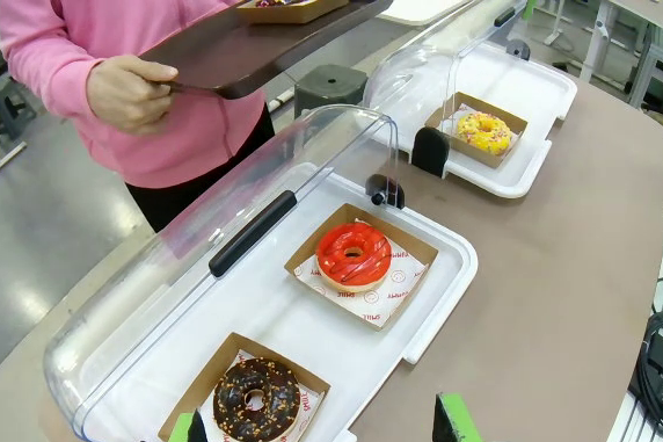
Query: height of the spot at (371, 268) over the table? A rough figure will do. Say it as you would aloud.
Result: Three centimetres
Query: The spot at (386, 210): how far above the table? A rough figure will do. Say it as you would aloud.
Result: Three centimetres
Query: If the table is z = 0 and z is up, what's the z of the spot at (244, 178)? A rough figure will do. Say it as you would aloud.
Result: Eighteen centimetres
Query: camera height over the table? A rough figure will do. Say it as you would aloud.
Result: Forty-five centimetres
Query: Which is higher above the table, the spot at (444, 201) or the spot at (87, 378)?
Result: The spot at (87, 378)
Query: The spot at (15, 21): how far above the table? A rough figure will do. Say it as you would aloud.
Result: Thirty-four centimetres
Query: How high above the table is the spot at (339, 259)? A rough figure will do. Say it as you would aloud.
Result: Four centimetres
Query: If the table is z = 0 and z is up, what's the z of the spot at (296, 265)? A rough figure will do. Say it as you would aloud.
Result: Two centimetres
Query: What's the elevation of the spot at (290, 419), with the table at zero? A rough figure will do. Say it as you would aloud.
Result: Three centimetres
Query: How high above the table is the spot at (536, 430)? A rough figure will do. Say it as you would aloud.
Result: Zero centimetres
